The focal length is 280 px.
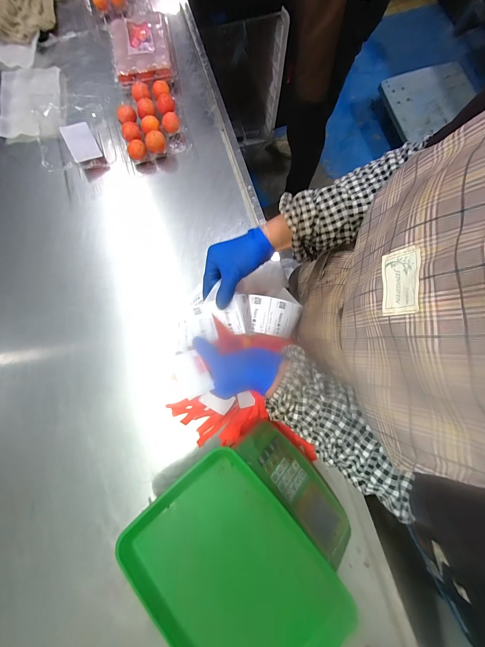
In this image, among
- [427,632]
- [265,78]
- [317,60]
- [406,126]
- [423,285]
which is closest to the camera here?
[423,285]

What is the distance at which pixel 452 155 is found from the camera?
20.7cm

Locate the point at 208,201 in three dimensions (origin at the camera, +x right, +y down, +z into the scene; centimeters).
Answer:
(-7.8, -27.8, 61.3)

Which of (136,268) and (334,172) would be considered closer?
(136,268)

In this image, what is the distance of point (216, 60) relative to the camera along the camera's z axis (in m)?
1.084

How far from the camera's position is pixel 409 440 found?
0.226 m

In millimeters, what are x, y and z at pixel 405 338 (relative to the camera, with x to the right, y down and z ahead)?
(127, 10, 220)

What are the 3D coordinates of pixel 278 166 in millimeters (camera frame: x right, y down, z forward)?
(201, -886, 1518)

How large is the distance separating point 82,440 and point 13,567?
228mm

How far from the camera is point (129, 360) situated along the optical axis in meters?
0.560

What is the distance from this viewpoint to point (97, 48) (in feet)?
2.166

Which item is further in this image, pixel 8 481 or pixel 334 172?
pixel 334 172

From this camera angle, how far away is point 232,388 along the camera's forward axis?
1.340 feet

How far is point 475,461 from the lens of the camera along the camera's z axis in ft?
0.608

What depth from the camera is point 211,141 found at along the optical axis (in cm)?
63.6

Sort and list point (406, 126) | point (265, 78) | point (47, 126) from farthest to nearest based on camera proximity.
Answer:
point (406, 126), point (265, 78), point (47, 126)

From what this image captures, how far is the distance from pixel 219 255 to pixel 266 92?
1.382 meters

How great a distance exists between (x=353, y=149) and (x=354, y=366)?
1.682m

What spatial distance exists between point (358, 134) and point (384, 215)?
5.357 ft

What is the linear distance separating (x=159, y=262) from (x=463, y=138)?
20.50 inches

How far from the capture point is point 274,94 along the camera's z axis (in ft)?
4.180

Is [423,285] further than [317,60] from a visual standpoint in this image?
No

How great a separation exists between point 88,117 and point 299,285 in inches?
24.17
